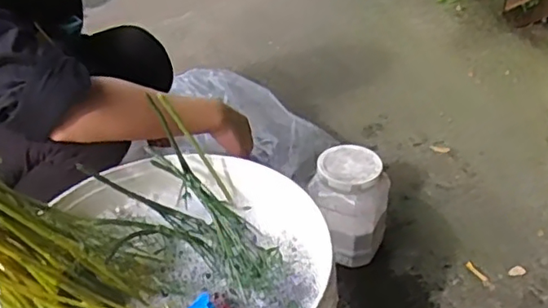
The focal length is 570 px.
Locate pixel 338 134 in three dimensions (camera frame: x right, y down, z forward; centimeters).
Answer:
(14.9, -4.6, 131.7)

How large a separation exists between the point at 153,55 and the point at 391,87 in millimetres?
793

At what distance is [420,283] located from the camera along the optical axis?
93.7 cm

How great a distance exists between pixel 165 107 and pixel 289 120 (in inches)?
23.85

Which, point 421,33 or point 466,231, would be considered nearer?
point 466,231

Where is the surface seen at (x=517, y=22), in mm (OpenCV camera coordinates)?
(706, -382, 1666)

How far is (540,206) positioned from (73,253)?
88.9 cm

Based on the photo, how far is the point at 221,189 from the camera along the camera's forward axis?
0.65 meters

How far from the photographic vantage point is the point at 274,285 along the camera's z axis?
0.55 m

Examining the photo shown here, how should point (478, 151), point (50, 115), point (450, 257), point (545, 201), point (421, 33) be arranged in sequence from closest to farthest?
1. point (50, 115)
2. point (450, 257)
3. point (545, 201)
4. point (478, 151)
5. point (421, 33)

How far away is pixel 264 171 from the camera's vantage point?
628 millimetres

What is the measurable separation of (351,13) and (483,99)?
69.3cm

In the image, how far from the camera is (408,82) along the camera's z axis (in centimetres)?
150.5

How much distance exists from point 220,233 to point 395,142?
77.0cm

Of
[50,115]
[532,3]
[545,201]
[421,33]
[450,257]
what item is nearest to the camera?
[50,115]

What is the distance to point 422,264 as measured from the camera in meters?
0.96

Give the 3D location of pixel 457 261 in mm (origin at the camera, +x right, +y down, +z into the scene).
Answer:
(311, 182, 977)

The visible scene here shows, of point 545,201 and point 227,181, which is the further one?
point 545,201

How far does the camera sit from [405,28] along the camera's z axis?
5.912 ft

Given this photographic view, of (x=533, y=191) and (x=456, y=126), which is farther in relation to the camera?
(x=456, y=126)

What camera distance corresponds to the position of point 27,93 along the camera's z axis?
602 mm

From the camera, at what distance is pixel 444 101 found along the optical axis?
4.646 feet

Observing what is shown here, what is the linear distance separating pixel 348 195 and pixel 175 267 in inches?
15.15
